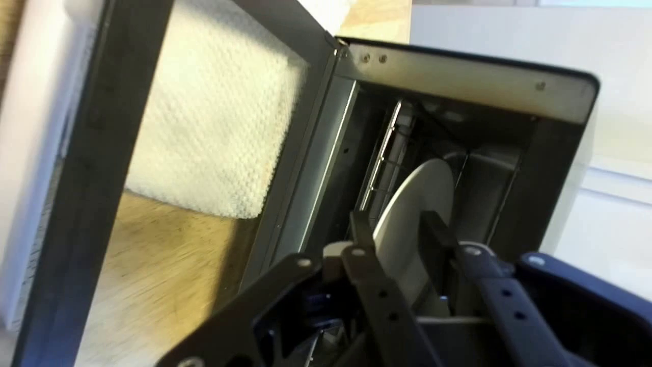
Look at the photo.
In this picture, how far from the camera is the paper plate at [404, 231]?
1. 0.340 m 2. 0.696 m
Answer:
1. 0.340 m
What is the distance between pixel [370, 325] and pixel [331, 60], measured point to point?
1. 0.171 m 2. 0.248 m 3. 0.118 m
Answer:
2. 0.248 m
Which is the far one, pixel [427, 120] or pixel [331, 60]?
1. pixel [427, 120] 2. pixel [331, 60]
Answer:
1. pixel [427, 120]
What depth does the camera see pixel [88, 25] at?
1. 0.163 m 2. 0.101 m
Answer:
1. 0.163 m
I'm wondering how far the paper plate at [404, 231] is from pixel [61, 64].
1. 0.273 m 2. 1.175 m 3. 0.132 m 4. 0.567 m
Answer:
1. 0.273 m
